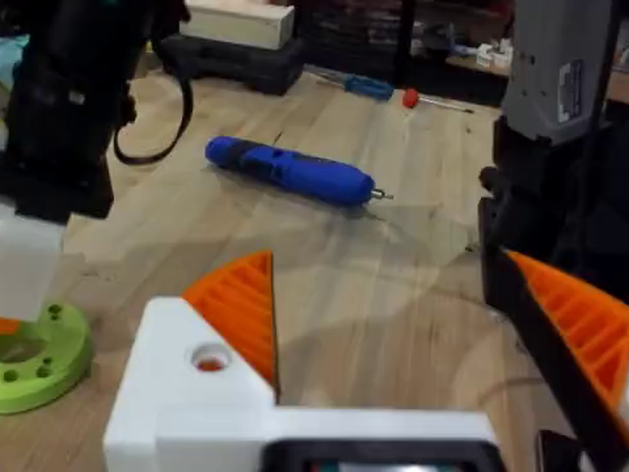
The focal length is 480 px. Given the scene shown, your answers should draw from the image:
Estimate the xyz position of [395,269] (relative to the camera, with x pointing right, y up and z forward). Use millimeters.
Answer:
(76, -32, 466)

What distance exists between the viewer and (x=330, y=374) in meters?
0.349

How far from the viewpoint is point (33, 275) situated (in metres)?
0.242

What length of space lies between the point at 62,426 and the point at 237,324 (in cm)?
23.0

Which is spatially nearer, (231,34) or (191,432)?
(191,432)

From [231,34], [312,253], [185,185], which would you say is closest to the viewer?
[312,253]

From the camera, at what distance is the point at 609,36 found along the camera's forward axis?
13.25 inches

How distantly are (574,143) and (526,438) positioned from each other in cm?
22.1

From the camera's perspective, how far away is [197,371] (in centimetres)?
9.7

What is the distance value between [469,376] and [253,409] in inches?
12.50

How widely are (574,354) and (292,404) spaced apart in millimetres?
229

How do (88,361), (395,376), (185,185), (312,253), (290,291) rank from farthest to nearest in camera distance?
(185,185) > (312,253) > (290,291) > (395,376) > (88,361)

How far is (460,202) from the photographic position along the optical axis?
1.947ft

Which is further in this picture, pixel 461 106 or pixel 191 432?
pixel 461 106

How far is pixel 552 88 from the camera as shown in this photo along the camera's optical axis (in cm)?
35.9

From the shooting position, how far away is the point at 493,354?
0.391m

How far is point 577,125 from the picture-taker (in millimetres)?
373

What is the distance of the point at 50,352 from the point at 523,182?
1.261 ft

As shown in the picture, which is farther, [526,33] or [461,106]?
[461,106]

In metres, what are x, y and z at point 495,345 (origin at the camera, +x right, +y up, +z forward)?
(0.146, -0.089, 0.400)

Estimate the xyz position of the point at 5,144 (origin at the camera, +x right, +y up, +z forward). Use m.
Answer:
(-0.157, 0.047, 0.231)

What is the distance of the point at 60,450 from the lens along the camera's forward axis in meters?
0.269

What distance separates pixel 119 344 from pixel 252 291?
24.8 cm
